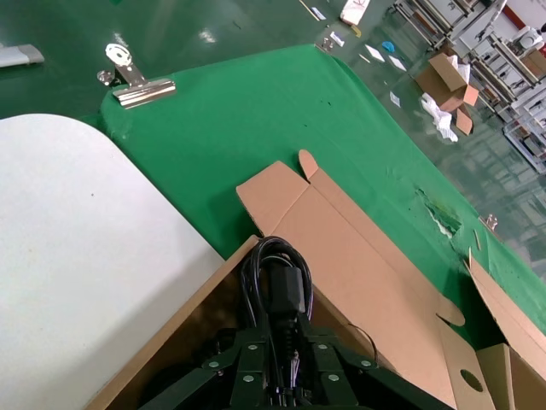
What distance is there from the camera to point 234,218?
1.080ft

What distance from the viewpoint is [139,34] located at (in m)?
1.570

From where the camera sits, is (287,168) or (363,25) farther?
(363,25)

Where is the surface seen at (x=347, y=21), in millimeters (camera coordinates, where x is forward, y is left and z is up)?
(3658, -846, 1998)

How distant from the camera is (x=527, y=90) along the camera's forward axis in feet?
19.265

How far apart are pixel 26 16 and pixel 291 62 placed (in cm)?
121.9

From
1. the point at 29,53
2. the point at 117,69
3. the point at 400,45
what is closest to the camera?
the point at 117,69

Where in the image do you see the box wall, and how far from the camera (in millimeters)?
(184,318), 187 millimeters

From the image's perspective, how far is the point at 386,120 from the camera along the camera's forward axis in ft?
2.332

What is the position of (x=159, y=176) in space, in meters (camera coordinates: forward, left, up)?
(0.305, 0.102, 0.025)

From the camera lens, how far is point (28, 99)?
1.065 meters

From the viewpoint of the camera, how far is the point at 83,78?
4.048ft

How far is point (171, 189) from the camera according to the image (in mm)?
306

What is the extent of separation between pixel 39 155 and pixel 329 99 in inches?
18.49

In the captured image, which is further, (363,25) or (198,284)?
(363,25)

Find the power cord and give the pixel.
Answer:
(286, 286)

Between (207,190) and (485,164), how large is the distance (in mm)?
4670

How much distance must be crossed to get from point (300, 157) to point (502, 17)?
7753 millimetres

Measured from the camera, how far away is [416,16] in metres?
5.955
